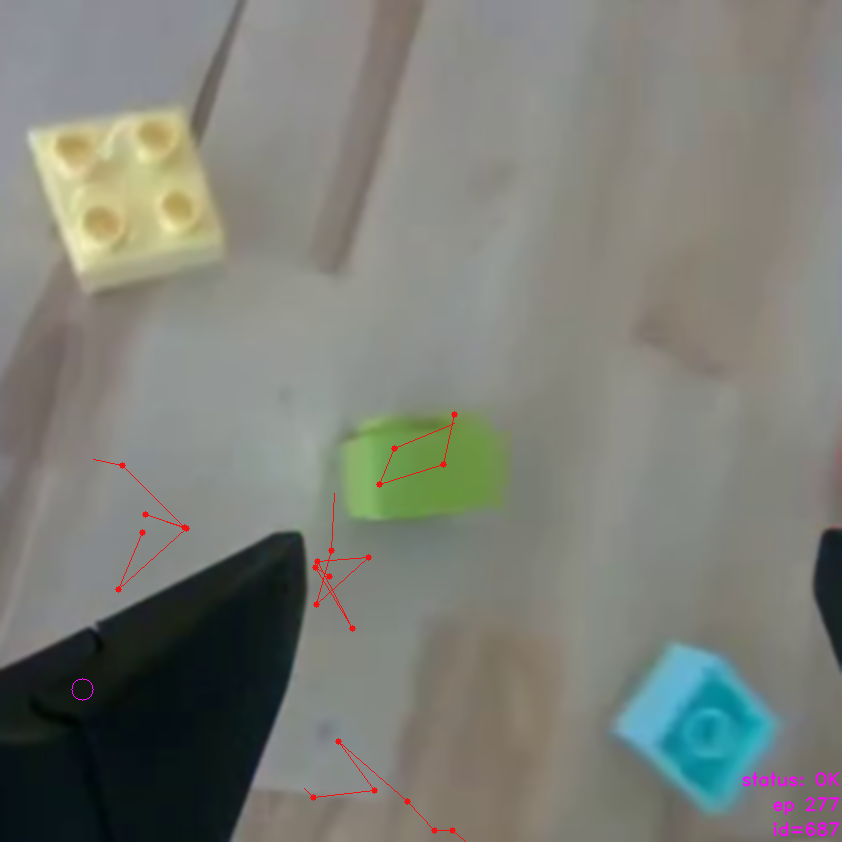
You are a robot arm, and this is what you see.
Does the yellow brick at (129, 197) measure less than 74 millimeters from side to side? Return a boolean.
true
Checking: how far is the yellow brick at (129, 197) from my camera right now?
Roughly 162 millimeters.
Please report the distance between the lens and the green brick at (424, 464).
Looks like 172 millimeters.
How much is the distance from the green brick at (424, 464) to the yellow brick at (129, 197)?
It's about 86 millimeters.
